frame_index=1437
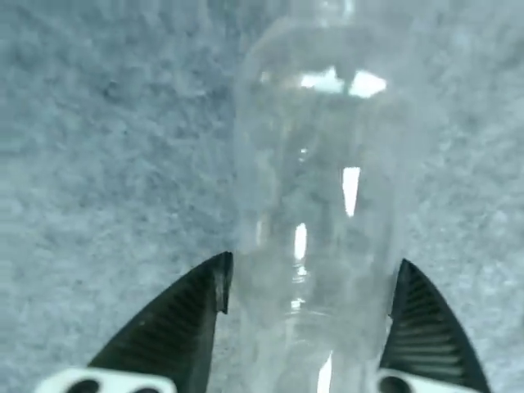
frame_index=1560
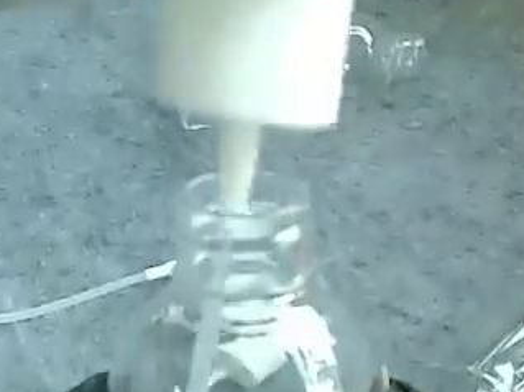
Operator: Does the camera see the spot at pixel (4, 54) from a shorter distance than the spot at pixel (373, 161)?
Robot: Nope
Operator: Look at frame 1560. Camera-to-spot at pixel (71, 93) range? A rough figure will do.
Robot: 0.34 m
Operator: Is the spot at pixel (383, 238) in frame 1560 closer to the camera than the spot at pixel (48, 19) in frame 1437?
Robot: Nope
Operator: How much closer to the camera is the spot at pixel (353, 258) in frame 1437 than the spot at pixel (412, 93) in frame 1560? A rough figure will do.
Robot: 0.23 m
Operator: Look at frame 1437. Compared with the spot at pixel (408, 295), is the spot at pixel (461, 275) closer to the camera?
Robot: Nope
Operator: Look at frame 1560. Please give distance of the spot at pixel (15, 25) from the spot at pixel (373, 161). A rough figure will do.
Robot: 0.20 m
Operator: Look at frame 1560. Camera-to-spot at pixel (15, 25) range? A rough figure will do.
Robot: 0.38 m
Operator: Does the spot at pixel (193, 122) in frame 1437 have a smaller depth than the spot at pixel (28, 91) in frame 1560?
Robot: Yep
